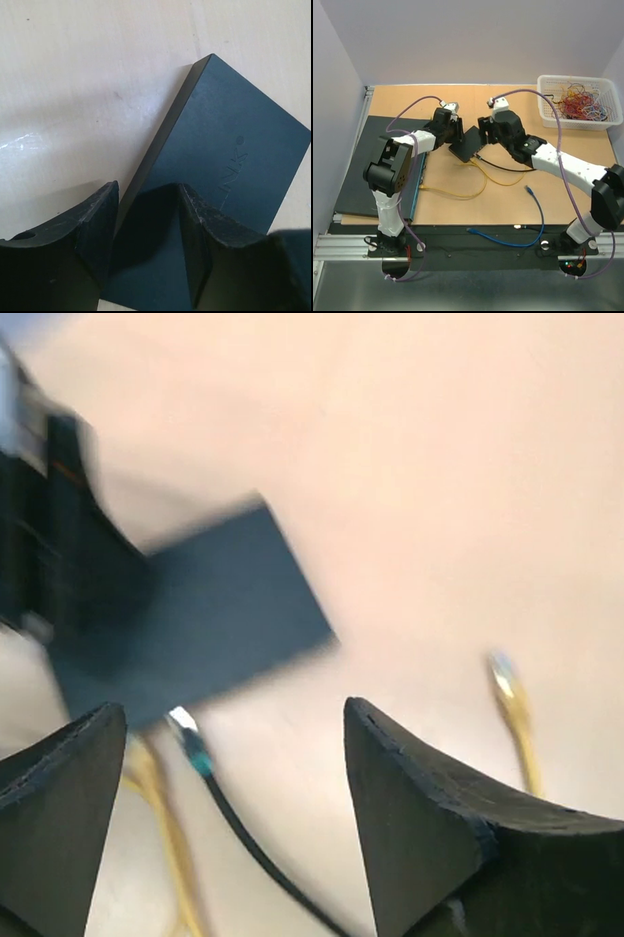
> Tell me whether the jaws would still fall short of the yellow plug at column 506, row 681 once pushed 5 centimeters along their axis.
Yes
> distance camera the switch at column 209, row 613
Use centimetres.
31.2
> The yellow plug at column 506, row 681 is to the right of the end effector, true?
Yes
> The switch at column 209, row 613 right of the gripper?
No
